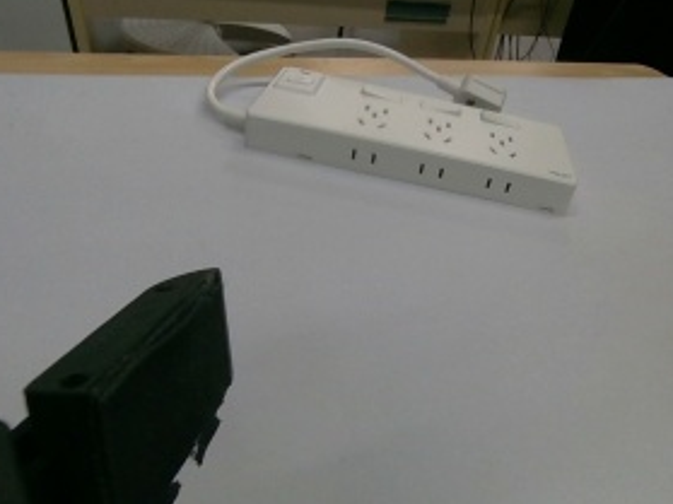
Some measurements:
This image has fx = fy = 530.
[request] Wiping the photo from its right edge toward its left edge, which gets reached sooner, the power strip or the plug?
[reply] the plug
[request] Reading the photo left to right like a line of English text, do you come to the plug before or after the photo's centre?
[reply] after
